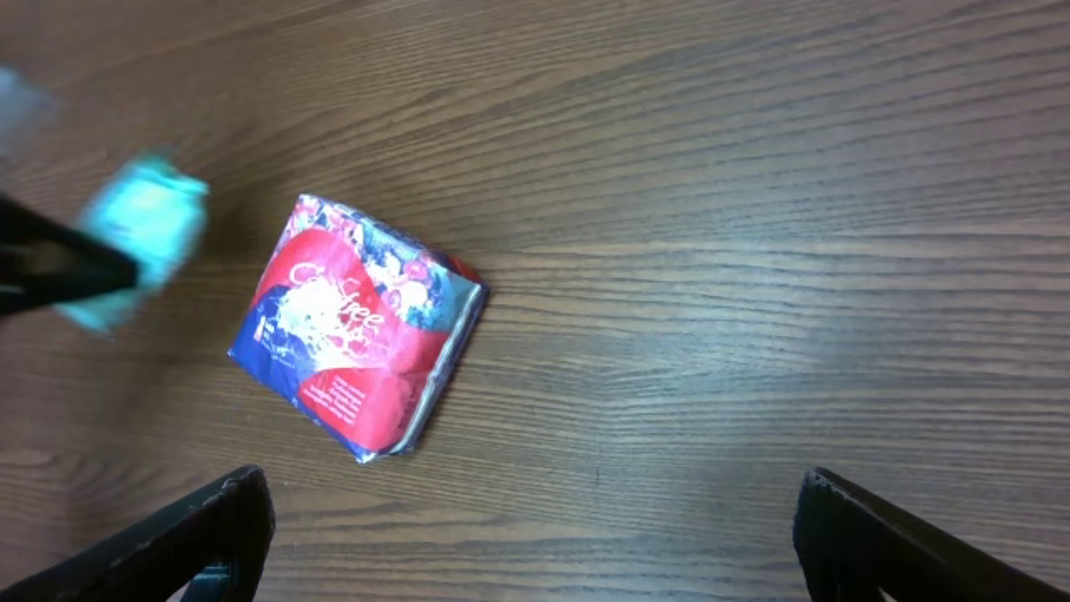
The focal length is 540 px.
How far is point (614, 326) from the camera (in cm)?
31.7
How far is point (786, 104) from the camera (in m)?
0.30
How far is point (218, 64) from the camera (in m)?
0.48
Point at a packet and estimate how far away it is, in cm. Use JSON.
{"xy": [365, 308], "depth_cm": 30.8}
